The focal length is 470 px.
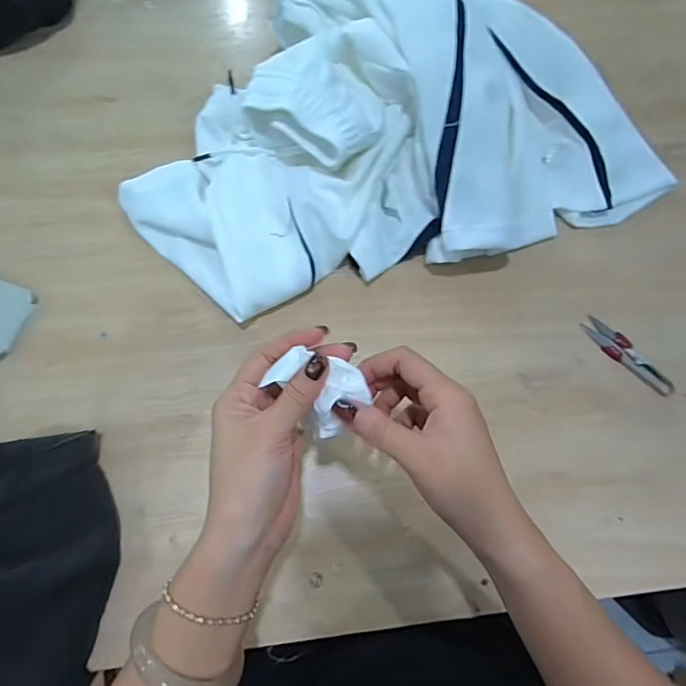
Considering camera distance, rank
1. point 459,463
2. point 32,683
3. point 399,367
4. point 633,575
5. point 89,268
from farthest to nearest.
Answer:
point 89,268 > point 633,575 > point 32,683 > point 399,367 > point 459,463

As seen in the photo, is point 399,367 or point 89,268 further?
point 89,268

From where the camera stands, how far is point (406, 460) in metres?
0.274

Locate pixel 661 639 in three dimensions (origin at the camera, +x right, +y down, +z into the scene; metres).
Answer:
(0.733, 0.683, 1.145)

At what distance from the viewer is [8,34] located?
51.4 cm

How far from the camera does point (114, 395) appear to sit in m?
0.446

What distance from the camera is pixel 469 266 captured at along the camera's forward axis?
1.665ft

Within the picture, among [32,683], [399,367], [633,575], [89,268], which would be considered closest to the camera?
[399,367]

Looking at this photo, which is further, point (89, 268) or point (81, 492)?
point (89, 268)

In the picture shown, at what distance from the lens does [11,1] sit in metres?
0.500

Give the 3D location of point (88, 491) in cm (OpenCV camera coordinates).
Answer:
(-22.2, 12.9, 40.6)

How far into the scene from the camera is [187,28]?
0.575m

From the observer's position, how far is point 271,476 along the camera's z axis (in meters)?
0.277

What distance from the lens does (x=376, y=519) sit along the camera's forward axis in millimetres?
430

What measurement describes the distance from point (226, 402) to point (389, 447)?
4.16 inches

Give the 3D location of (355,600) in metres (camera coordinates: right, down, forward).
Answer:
(0.010, 0.218, 0.408)

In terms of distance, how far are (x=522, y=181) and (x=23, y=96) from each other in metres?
0.576

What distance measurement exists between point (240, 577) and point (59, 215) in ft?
1.420

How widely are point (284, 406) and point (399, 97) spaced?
0.355 metres

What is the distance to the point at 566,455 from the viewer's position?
46.6 centimetres

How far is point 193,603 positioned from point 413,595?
217 millimetres

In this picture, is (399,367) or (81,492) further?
(81,492)

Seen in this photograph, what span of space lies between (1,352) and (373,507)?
1.246ft
